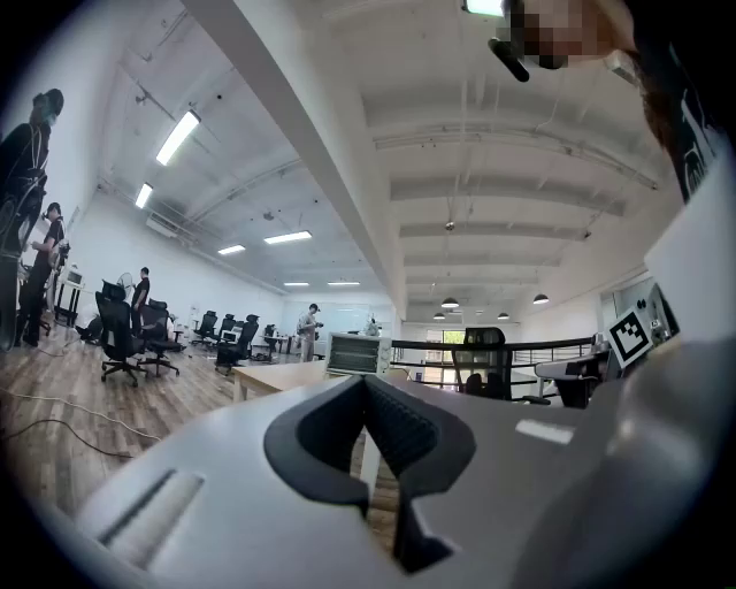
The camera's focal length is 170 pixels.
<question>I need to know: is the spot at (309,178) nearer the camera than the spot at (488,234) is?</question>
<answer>Yep</answer>
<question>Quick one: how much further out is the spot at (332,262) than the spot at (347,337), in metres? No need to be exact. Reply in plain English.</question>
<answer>About 5.6m.</answer>
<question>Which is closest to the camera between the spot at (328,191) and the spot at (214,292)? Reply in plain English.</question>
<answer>That would be the spot at (328,191).</answer>
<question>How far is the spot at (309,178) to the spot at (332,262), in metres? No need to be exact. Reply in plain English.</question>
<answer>About 4.0m.</answer>
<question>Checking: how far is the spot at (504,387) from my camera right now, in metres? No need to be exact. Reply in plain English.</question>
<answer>Roughly 1.1m from the viewpoint.</answer>
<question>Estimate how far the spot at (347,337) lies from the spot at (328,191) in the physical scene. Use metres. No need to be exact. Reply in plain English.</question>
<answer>Straight line: 1.2m.</answer>
